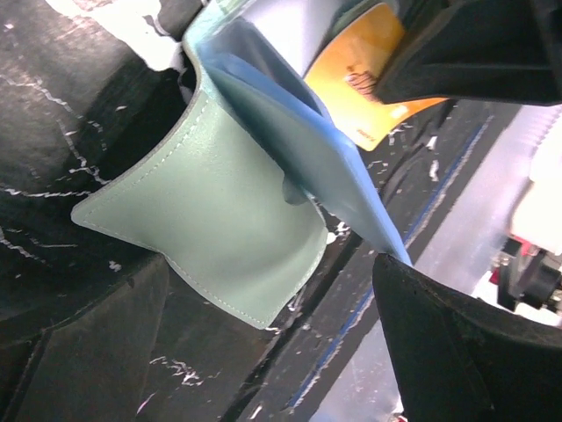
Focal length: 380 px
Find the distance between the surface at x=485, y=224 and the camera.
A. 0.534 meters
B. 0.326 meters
A
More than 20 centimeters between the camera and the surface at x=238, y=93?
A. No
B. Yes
A
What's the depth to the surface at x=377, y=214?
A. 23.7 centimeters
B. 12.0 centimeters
B
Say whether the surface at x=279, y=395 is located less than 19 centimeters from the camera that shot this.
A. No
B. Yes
A
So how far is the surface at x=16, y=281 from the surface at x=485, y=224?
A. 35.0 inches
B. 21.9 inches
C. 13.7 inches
B
